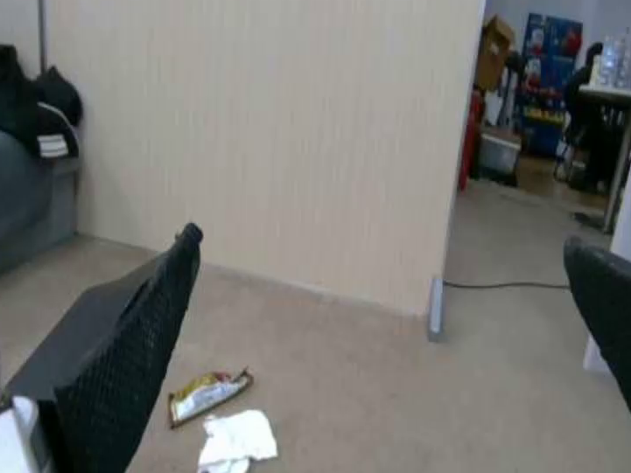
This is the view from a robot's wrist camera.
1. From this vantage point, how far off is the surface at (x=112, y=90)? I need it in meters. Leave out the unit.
1.407
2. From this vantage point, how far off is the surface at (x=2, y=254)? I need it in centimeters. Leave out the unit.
121.6
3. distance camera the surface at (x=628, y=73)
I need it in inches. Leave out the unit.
108.7
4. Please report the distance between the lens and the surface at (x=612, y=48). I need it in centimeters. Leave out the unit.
282.4
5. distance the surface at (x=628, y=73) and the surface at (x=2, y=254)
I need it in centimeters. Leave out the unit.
345.6
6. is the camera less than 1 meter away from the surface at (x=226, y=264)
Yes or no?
No
